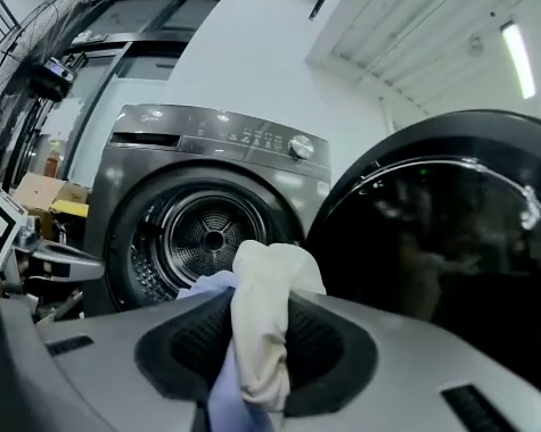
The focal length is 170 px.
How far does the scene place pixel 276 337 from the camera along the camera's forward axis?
0.09 m

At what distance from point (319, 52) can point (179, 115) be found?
1.89 m

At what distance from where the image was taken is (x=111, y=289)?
0.29 meters

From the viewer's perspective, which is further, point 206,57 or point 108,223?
point 206,57

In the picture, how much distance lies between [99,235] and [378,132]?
240.1 centimetres

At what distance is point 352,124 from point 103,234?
80.07 inches

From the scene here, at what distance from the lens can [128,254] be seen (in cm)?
31.1

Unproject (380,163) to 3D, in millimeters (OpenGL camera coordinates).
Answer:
(144, 67, -198)

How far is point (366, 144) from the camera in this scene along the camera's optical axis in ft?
5.26

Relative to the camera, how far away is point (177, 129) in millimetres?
342

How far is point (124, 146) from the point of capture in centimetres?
30.9

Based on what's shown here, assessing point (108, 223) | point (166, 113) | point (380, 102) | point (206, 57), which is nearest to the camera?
point (108, 223)

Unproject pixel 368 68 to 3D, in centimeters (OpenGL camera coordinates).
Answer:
(127.3, 183.9, -159.9)

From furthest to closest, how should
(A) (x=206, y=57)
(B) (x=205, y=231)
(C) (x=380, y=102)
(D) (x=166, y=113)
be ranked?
(C) (x=380, y=102), (A) (x=206, y=57), (B) (x=205, y=231), (D) (x=166, y=113)

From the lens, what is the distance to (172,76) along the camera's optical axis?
1.03 metres

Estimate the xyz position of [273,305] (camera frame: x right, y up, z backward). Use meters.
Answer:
(0.002, -0.052, -0.094)

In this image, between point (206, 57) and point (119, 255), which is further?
point (206, 57)

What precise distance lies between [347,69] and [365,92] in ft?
1.22

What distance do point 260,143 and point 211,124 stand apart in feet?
0.42

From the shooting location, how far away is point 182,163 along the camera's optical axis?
343mm

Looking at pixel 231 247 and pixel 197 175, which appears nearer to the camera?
pixel 197 175

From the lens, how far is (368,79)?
165.9cm

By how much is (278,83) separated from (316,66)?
651mm
